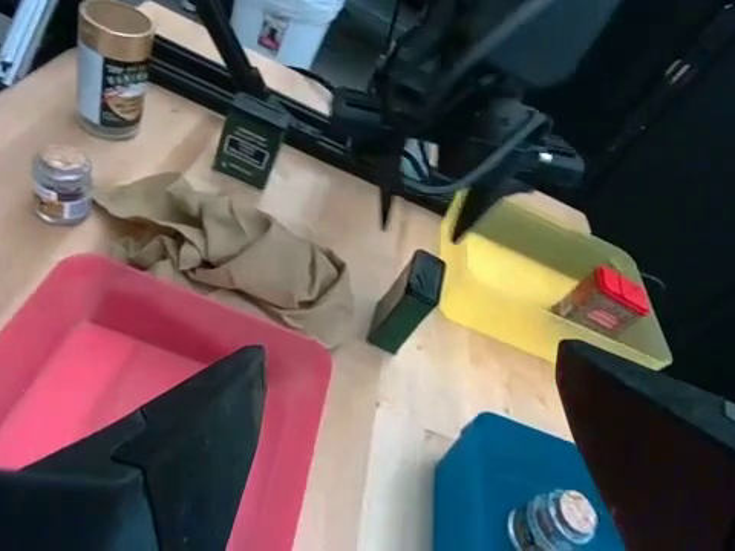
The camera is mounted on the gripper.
- From where this photo was taken, how far away is the point at 365,384?
- 42.3 cm
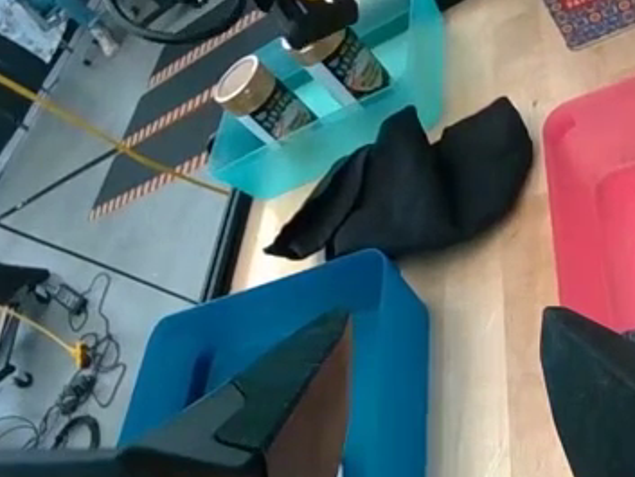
- From where this photo was taken, how far away is the point at 241,368?
- 53.1 cm
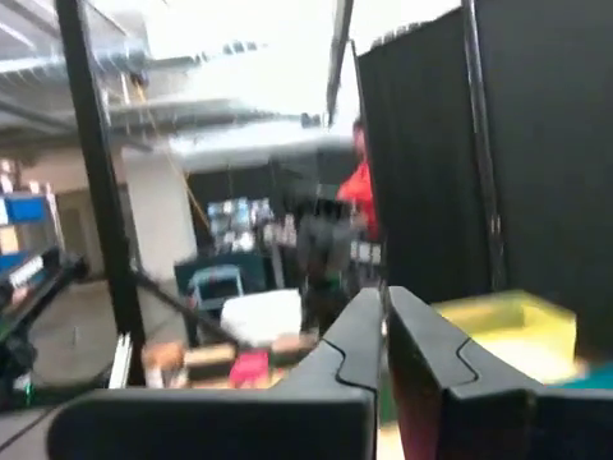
- From where this photo was taken, how far away is the point at 496,215?
- 135.8 cm
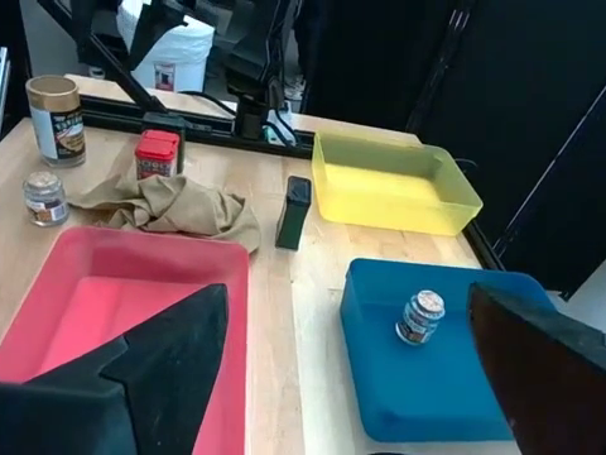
- From where this photo was taken, how far away is the point at 240,263?
- 44.3 cm
